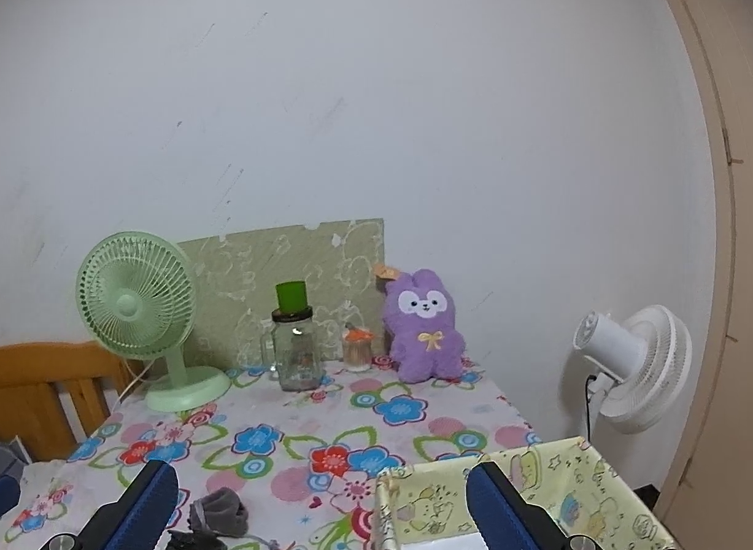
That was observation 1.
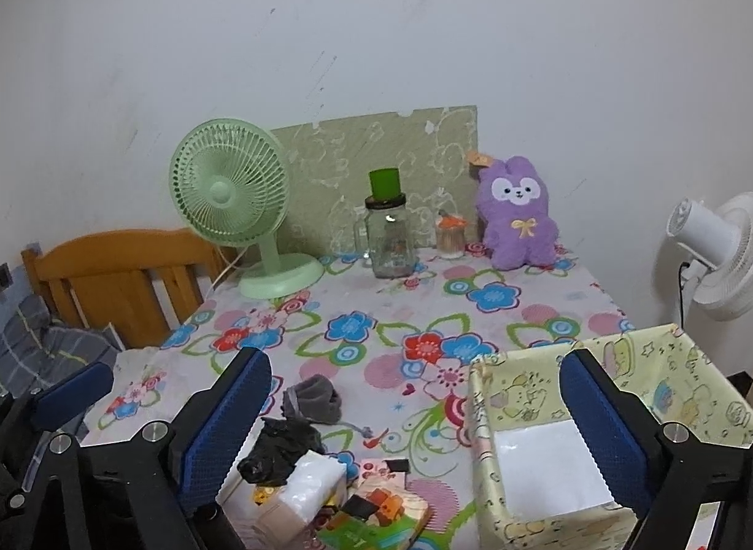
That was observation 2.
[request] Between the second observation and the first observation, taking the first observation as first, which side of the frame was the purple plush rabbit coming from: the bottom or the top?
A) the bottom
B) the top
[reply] A)
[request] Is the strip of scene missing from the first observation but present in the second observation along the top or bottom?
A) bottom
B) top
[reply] A)
